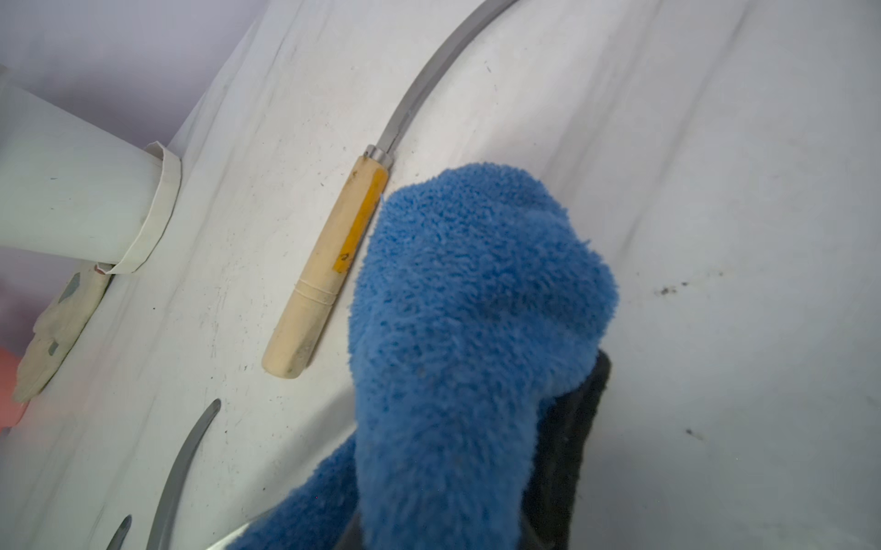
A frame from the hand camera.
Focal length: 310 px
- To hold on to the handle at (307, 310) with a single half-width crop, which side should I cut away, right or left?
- Right
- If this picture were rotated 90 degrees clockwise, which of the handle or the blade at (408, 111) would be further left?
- The handle
